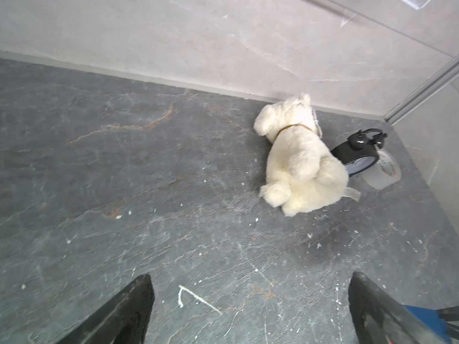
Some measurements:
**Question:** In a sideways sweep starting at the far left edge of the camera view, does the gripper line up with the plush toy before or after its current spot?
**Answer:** After

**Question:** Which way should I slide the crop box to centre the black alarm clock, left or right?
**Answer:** Right

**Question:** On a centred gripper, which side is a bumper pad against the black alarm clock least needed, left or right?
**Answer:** Left

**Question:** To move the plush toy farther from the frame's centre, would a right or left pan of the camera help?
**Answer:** Left

